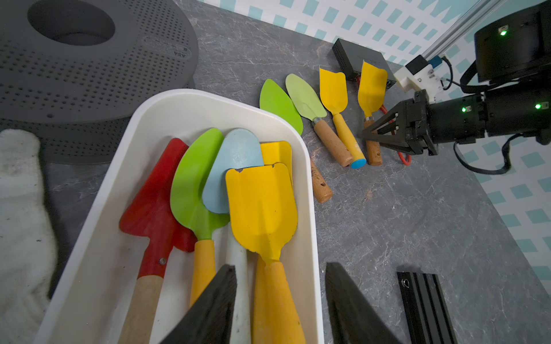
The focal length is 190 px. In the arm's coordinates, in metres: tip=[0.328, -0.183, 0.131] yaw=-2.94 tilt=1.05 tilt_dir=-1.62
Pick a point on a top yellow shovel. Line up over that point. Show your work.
Top yellow shovel: pixel (262, 205)
Going straight down, the gripper lands at: (231, 280)
Offset right in the picture: about 0.016 m
Offset up in the picture: about 0.062 m
Picture right, in the arm's axes = (cos(yaw), sin(yaw)) = (cos(-2.94), sin(-2.94)) = (-0.980, -0.200)
Picture up, in the arm's axes = (-sin(yaw), cos(yaw)) = (0.200, -0.980)
Move = offset right * picture right + offset up * picture up = 0.016 * (-0.980, -0.200) + 0.062 * (0.200, -0.980) = (-0.003, -0.064) m
Goal = tip + move = (0.328, -0.183) + (-0.003, -0.064) = (0.325, -0.247) m
Length of the move = sqrt((-0.003)^2 + (-0.064)^2) = 0.064 m
Lined up before moving (within 0.02 m)? 0.064 >= 0.02, so no
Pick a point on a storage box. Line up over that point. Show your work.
Storage box: pixel (208, 101)
Going straight down, the gripper lands at: (231, 280)
Offset right in the picture: about -0.054 m
Offset up in the picture: about 0.142 m
Picture right, in the arm's axes = (cos(yaw), sin(yaw)) = (cos(-2.94), sin(-2.94)) = (-0.980, -0.200)
Picture up, in the arm's axes = (-sin(yaw), cos(yaw)) = (0.200, -0.980)
Move = offset right * picture right + offset up * picture up = -0.054 * (-0.980, -0.200) + 0.142 * (0.200, -0.980) = (0.081, -0.128) m
Goal = tip + move = (0.328, -0.183) + (0.081, -0.128) = (0.409, -0.311) m
Length of the move = sqrt(0.081^2 + (-0.128)^2) = 0.151 m
Lined up before moving (within 0.02 m)? 0.151 >= 0.02, so no
